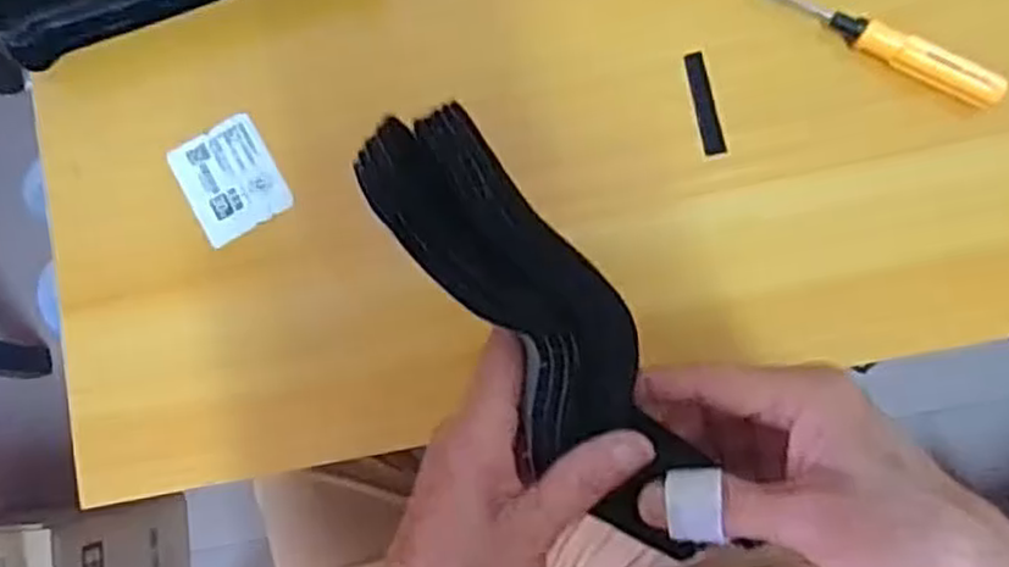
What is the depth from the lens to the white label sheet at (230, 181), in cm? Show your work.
Edges: (202, 132), (256, 229)
Actual span across the line of sight ≈ 5.8 cm
Span in the image = √((256 - 202)² + (229 - 132)²) = 111 px
Focal length ≈ 830 px
Distance from the camera = focal length · actual span / span in the image = 830 · 5.8 / 111 = 43.4 cm
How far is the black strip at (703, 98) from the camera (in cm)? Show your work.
Edges: (691, 52), (717, 157)
Actual span across the line of sight ≈ 5.4 cm
Span in the image = √((717 - 691)² + (157 - 52)²) = 108 px
Distance from the camera = focal length · actual span / span in the image = 830 · 5.4 / 108 = 41.5 cm
